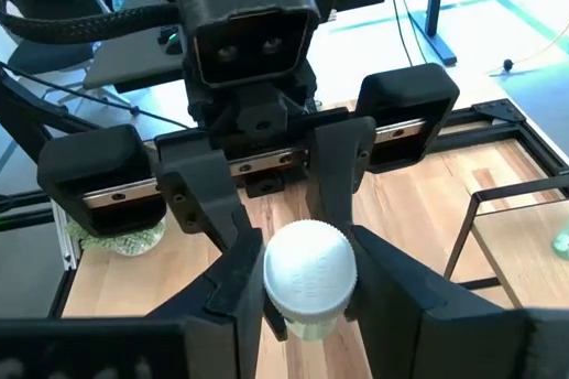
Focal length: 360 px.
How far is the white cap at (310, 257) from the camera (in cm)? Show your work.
True span ≈ 2.7 cm
Opposite edges: (310, 220), (310, 323)
Apparent span = 323 − 220 = 103 px
Depth = focal length × true span ÷ apparent span = 360 × 2.7 ÷ 103 = 9.4 cm
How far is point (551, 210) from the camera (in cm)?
31.5
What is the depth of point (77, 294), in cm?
52.2
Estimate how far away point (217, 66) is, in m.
0.14
